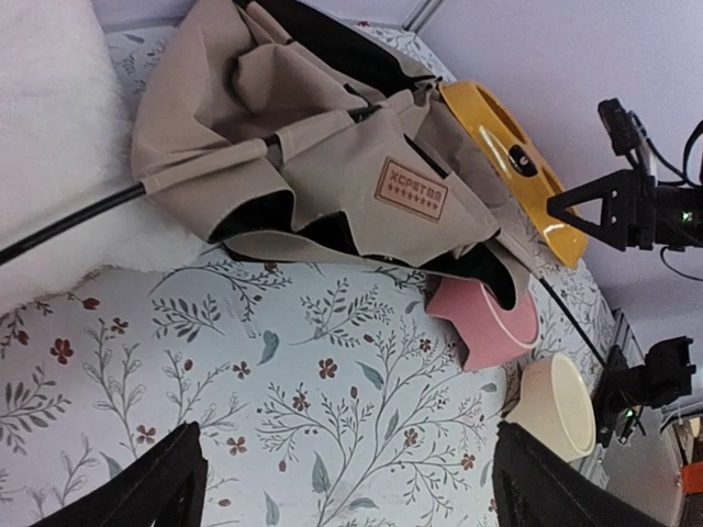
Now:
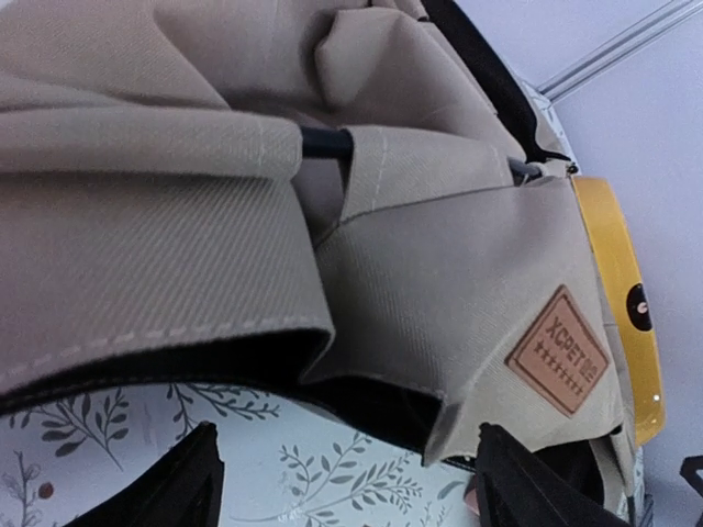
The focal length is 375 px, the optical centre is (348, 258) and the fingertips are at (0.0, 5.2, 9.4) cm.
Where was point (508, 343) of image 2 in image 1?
[369, 187]
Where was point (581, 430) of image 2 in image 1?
[461, 233]
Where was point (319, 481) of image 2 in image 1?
[327, 313]
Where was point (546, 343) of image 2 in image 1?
[393, 184]
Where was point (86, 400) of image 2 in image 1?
[194, 306]
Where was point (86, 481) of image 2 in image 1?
[208, 350]
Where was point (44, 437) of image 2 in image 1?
[178, 335]
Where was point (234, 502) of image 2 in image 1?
[286, 335]
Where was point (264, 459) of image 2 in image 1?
[293, 307]
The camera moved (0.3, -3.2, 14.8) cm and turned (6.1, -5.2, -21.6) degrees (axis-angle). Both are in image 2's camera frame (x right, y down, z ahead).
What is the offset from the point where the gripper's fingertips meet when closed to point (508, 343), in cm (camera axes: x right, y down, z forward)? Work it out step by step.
Same point in image 1: (369, 187)
Lens distortion: large, but it mostly cancels out here
Corrected for the turn = (369, 187) rotated by (-6.1, 5.2, 21.6) degrees = (419, 245)
Shift in y = 245 - 343 = -98 px
Pixels from centre = 245 - 258 = -13 px
Depth = (focal length * move down - pixels from centre * move ahead) / shift = (375 * (-3.2) - (-13) * 14.8) / (-98) = (-1200 - (-192.4)) / (-98) = -1007.6 / (-98) = 10.3 cm
Right of the camera: about 4.8 cm
Down from the camera: about 2.5 cm
Offset = (right, down, depth) - fingertips = (4.8, 2.5, 10.3) - (0.0, 5.2, 9.4) = (4.8, -2.7, 0.9) cm
Between the fingers? no
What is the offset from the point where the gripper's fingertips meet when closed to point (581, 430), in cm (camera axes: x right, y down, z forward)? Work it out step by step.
Same point in image 1: (461, 233)
Lens distortion: too large to triangulate
Estimated depth: about 13.8 cm
Right of the camera: about 10.8 cm
Down from the camera: about 8.0 cm
Offset = (right, down, depth) - fingertips = (10.8, 8.0, 13.8) - (0.0, 5.2, 9.4) = (10.8, 2.8, 4.4) cm
Between the fingers? no
